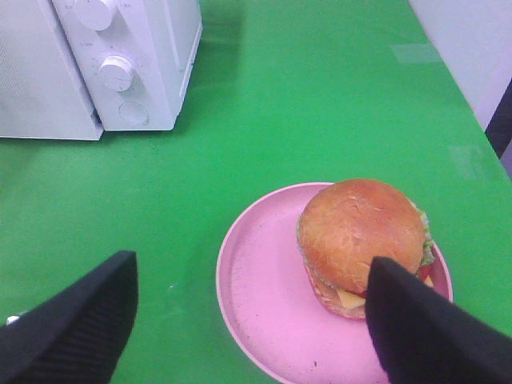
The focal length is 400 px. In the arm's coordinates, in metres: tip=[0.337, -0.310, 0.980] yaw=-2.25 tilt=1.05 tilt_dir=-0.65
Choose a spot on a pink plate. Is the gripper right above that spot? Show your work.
Pink plate: pixel (256, 297)
Where the gripper would land: below the image
Error right in the image ≈ -0.004 m
Error up in the image ≈ 0.096 m
Image right, in the arm's axes = (cos(yaw), sin(yaw)) = (cos(-2.25), sin(-2.25)) = (-0.628, -0.778)
Image up, in the arm's axes = (-sin(yaw), cos(yaw)) = (0.778, -0.628)
Move = error right × image right + error up × image up = -0.004 × (-0.628, -0.778) + 0.096 × (0.778, -0.628) = (0.077, -0.057) m
Target = tip + move = (0.337, -0.310) + (0.077, -0.057) = (0.414, -0.367) m
Length of the move = √(0.077² + (-0.057)²) = 0.096 m
Lined up (within 0.02 m)? 0.096 ≥ 0.02, so no
